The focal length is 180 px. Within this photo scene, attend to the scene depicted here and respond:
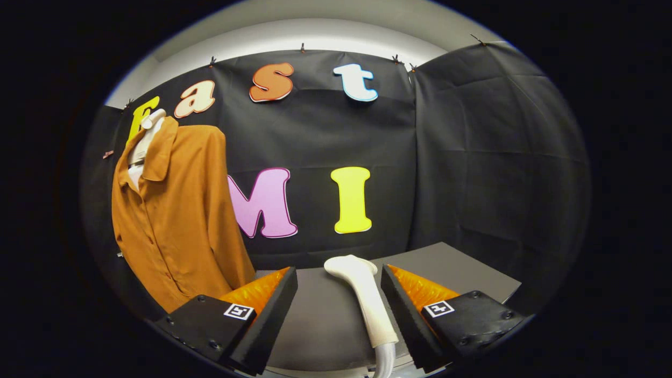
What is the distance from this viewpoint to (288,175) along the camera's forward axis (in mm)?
681

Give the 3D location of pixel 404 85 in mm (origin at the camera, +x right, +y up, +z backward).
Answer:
(397, 706, -804)

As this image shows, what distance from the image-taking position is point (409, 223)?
2.891 feet

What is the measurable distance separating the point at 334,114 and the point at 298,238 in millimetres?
642

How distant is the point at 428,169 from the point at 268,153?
2.508 feet

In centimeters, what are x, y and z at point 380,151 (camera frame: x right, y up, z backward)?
(21.0, 20.3, -80.0)

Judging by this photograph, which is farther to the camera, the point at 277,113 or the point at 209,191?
the point at 277,113

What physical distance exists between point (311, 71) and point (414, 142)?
26.61 inches

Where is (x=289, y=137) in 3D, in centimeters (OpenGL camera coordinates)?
(-19.0, 24.3, -68.3)

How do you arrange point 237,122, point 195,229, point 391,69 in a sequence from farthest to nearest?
point 391,69
point 237,122
point 195,229

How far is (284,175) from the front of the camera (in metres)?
0.673

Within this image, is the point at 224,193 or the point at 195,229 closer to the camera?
the point at 195,229

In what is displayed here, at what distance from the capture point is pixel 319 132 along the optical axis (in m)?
0.715

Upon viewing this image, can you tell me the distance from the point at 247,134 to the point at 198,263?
597 mm

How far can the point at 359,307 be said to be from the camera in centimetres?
22.2

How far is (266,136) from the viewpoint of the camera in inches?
25.75

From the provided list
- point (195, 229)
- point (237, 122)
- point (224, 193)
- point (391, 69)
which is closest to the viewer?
point (195, 229)

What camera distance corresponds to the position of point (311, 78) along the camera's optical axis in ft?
2.186

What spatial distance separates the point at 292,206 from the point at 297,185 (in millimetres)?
100

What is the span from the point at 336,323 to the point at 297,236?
21.67 inches

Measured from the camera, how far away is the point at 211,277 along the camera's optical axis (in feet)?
0.678

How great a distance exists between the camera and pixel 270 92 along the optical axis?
0.629m

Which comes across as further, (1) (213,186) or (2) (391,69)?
(2) (391,69)
